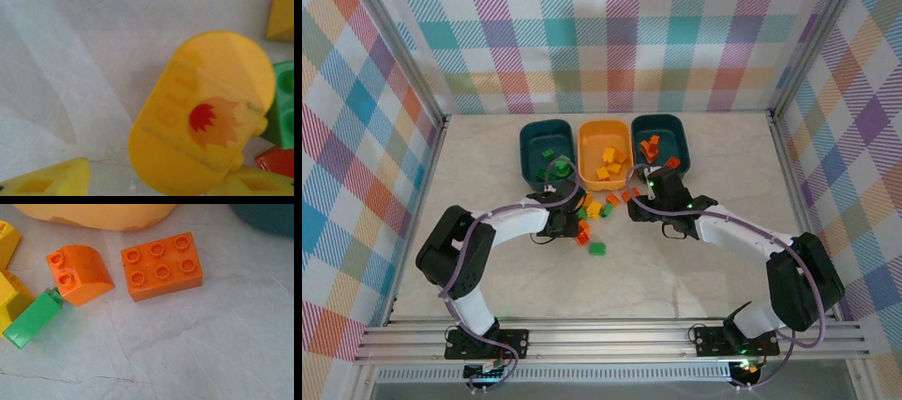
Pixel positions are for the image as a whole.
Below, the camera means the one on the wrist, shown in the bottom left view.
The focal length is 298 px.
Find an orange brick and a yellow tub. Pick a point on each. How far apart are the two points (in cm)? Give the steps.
Orange brick: at (161, 265), depth ~ 18.5 cm
Yellow tub: at (114, 206), depth ~ 17.3 cm
Offset in the image plane ~ 4.4 cm
Depth offset = 18.5 - 17.3 = 1.2 cm
Total distance = sqrt(offset in the image plane**2 + depth offset**2) = sqrt(4.4**2 + 1.2**2) = 4.6 cm
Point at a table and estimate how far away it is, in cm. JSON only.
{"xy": [190, 380], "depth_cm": 18.8}
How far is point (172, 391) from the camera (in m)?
0.189
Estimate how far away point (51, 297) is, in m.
0.188
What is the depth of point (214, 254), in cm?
20.3
